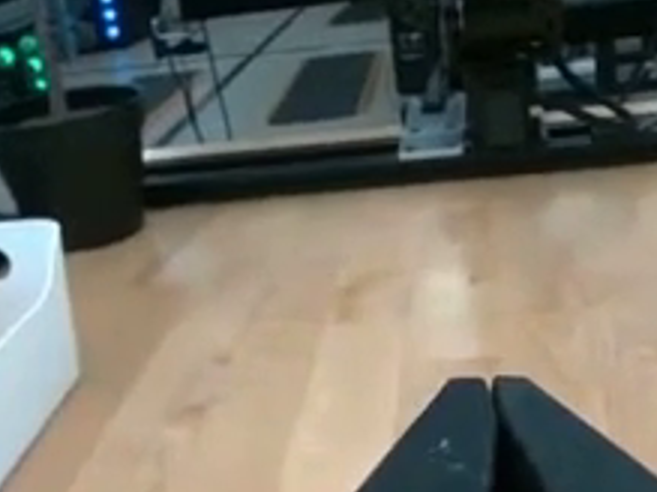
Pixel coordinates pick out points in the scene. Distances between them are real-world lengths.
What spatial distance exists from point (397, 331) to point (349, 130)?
37.5cm

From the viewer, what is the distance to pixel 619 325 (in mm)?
498

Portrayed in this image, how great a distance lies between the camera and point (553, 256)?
59.5cm

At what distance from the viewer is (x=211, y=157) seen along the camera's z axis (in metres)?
0.845

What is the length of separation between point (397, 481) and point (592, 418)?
366 mm

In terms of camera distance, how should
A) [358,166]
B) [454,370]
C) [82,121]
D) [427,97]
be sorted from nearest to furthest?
[454,370] < [82,121] < [358,166] < [427,97]

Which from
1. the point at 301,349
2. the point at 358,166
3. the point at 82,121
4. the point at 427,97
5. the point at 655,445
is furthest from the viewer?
the point at 427,97

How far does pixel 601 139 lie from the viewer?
738 mm

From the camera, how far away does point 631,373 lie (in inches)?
17.74

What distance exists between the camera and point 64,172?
698 mm

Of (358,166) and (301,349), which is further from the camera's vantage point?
(358,166)

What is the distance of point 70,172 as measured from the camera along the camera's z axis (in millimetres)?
699

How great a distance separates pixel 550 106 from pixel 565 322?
322 mm

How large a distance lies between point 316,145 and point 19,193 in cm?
24.4

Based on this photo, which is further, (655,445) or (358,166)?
(358,166)

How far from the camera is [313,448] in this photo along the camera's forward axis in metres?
0.437

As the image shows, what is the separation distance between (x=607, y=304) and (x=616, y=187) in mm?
191

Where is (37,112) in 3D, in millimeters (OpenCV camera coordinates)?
(-216, -100, 749)

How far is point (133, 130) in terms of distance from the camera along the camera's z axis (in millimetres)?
726

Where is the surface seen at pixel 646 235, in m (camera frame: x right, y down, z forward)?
(0.203, -0.007, 0.604)

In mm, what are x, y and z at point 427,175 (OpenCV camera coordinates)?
(79, -55, 758)

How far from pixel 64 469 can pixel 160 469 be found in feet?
0.151

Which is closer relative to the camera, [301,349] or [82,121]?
[301,349]
